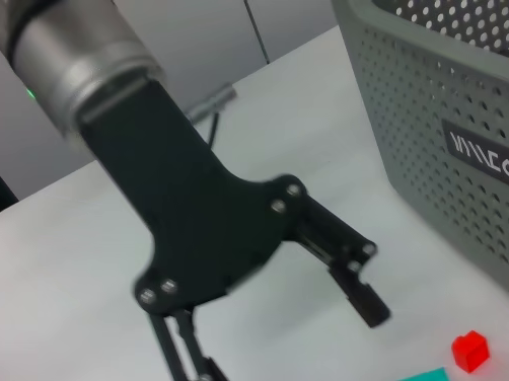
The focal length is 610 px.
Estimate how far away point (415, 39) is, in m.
0.275
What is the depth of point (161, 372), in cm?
41.4
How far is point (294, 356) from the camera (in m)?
0.380
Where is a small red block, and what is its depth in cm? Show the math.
Pixel: (469, 349)
Endpoints: (456, 362), (484, 338)
Apparent size = √((484 - 456)² + (362 - 338)²) = 37 px
True size ≈ 1.9 cm
Depth = focal length · true size / apparent size = 610 · 1.9 / 37 = 31.3 cm
